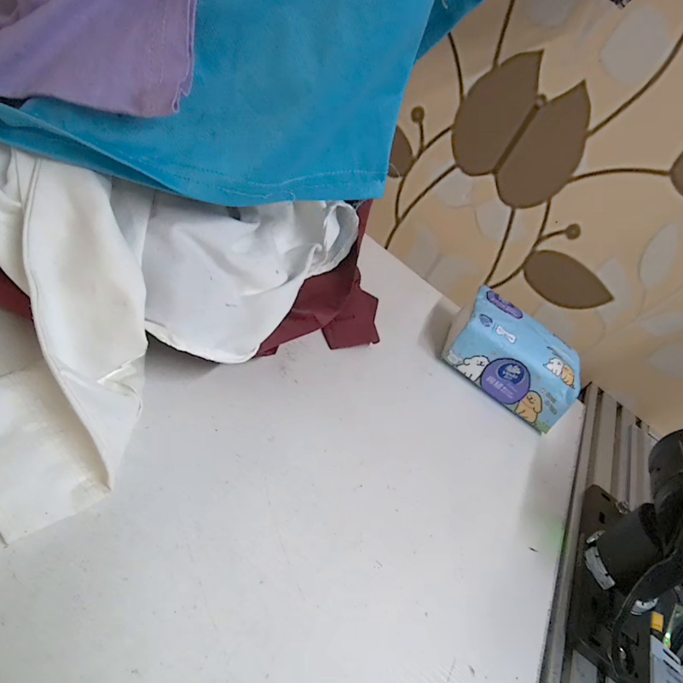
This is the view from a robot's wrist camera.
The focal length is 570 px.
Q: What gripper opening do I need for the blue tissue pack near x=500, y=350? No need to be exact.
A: For the blue tissue pack near x=500, y=350, the width is 9cm.
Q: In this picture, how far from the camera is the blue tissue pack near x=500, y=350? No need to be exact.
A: The blue tissue pack near x=500, y=350 sits 57cm from the camera.
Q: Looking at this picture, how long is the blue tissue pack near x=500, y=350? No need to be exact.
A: The estimate for the length of the blue tissue pack near x=500, y=350 is 14cm.
